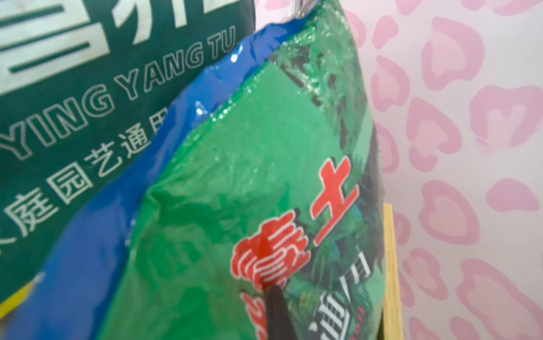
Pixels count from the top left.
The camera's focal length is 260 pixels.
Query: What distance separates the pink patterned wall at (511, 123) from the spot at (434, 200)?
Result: The direct distance between the pink patterned wall at (511, 123) and the spot at (434, 200) works out to 4.5 inches.
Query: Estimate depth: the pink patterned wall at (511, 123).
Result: The pink patterned wall at (511, 123) is at a depth of 9.0 inches.
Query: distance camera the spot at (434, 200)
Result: Judging by eye, the spot at (434, 200) is 12.5 inches from the camera.
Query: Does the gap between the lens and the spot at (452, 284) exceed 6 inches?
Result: Yes.
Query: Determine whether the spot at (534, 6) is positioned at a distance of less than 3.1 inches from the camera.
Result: No.
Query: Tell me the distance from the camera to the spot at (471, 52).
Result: The depth at the spot at (471, 52) is 9.4 inches.
